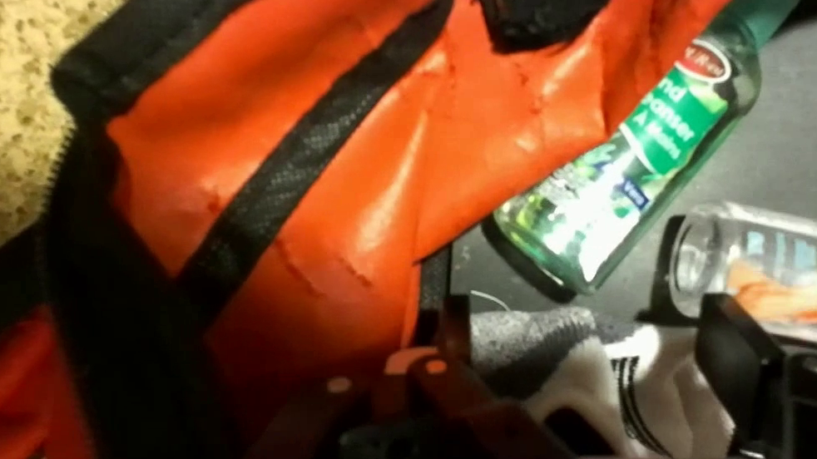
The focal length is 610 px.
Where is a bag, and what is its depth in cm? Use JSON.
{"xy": [319, 107], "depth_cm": 14.3}
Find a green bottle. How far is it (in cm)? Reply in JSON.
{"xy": [578, 219], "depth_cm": 17.2}
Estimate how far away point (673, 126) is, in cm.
16.9
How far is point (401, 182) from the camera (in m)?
0.15
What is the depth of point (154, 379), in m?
0.10
